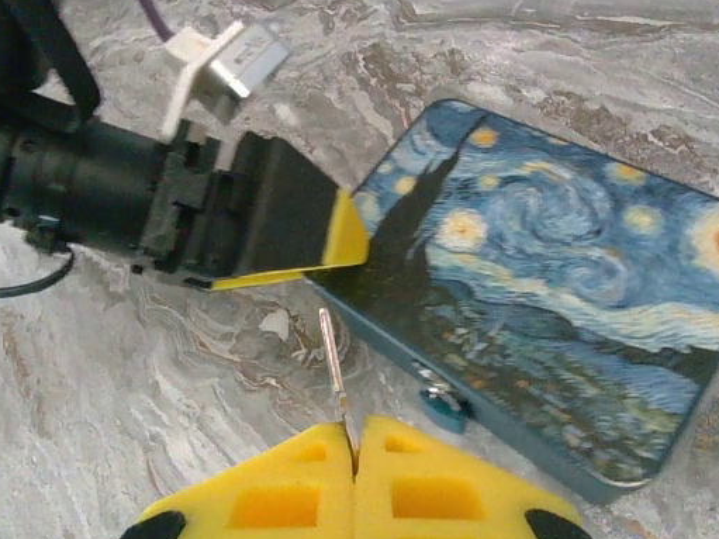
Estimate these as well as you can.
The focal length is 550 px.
In camera coordinates, the spot at (x=548, y=206) has a depth of 248 millimeters.
The actual distance between the spot at (x=548, y=206) and the spot at (x=179, y=123) is close to 164 millimeters.
Looking at the spot at (x=635, y=207) and the spot at (x=546, y=34), the camera sits closer to the spot at (x=635, y=207).
In this image, the depth of the spot at (x=336, y=453) is roughly 80 millimeters.
The scene depth at the spot at (x=179, y=123) is 219 millimeters.
Measured from the camera, the spot at (x=231, y=524) is 66 millimeters away.
